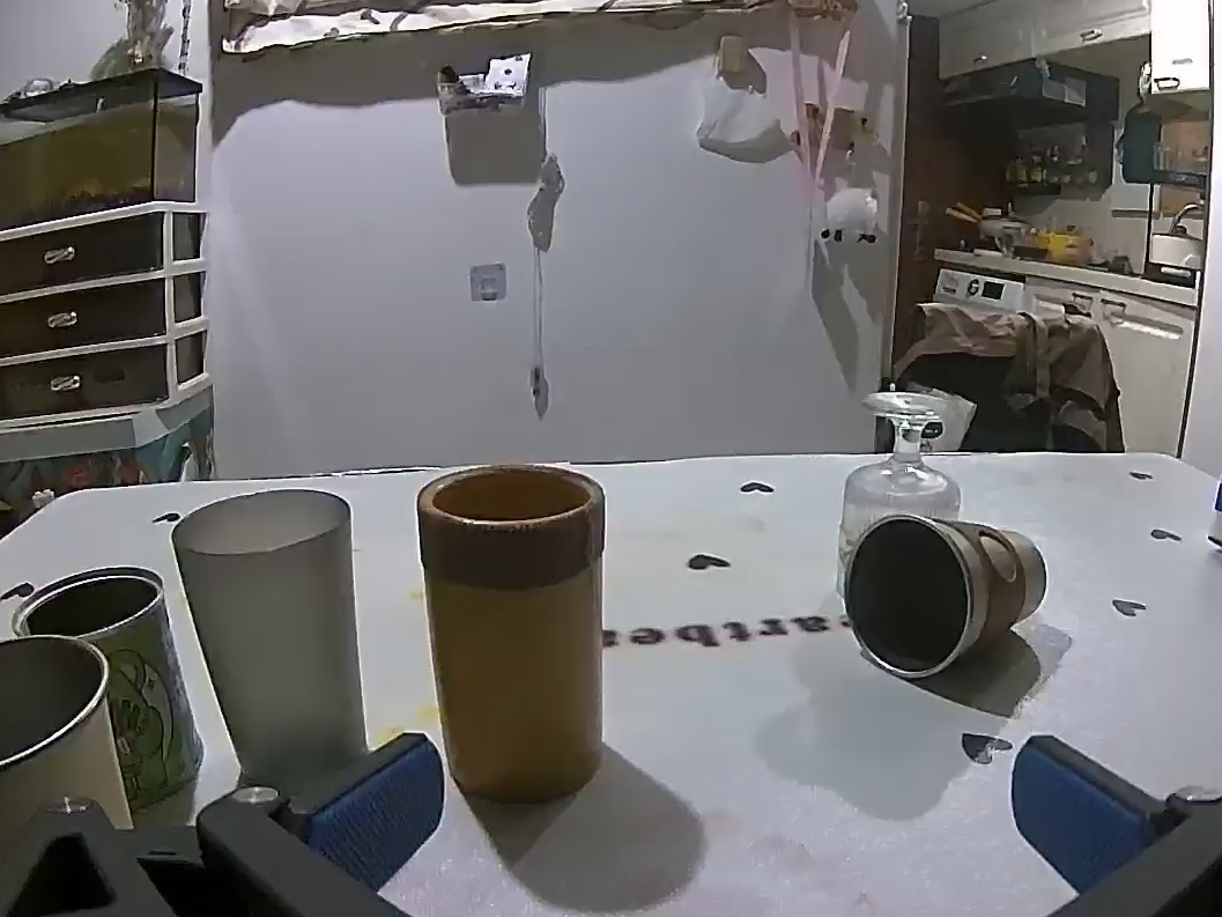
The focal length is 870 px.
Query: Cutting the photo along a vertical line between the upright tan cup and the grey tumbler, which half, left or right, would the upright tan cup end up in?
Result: Right
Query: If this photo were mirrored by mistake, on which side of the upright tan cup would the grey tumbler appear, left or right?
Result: Right
